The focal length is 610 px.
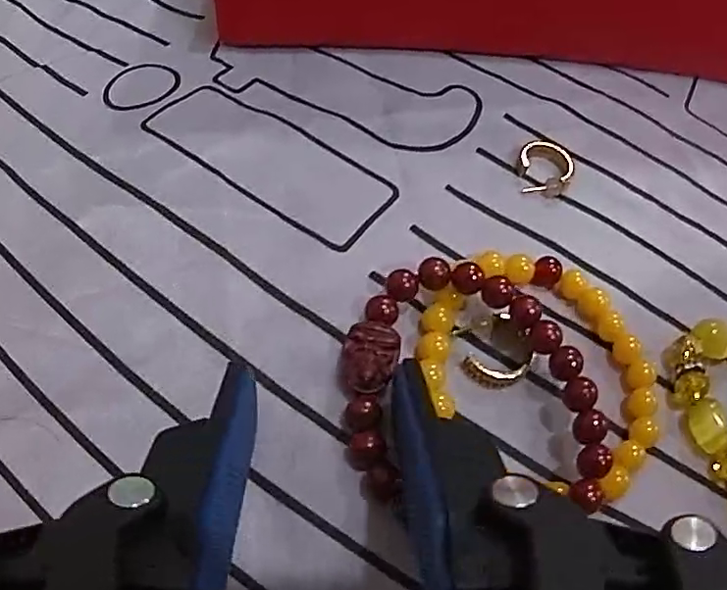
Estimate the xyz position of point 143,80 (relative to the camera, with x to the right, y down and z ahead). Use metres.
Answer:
(-0.073, -0.070, 0.182)

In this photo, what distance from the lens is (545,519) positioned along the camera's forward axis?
75 millimetres

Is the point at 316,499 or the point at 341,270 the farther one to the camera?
the point at 341,270

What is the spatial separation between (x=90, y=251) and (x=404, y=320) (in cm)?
8.2

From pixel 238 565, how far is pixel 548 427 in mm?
73

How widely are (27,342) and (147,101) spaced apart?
8.8 cm

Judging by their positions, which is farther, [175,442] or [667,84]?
[667,84]

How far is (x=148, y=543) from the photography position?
0.071 m

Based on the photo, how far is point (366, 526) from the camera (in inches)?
4.58

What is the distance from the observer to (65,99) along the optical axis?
0.575 ft

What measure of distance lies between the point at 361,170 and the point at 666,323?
9.4 centimetres

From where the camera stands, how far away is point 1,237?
14.4 cm

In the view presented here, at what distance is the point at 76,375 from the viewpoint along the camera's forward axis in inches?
5.00

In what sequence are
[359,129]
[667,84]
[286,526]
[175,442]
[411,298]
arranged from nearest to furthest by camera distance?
[175,442], [286,526], [411,298], [359,129], [667,84]

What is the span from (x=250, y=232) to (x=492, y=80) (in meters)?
0.100

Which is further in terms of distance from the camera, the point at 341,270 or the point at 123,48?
the point at 123,48

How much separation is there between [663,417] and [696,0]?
0.475ft

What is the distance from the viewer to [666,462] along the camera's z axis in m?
0.126

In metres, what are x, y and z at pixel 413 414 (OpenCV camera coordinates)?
(0.009, 0.021, 0.106)

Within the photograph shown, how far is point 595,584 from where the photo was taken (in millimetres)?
64

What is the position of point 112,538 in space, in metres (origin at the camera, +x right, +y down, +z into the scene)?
(-0.031, 0.032, 0.068)

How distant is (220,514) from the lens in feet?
0.272

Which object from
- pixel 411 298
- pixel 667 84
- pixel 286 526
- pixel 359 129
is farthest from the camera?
pixel 667 84
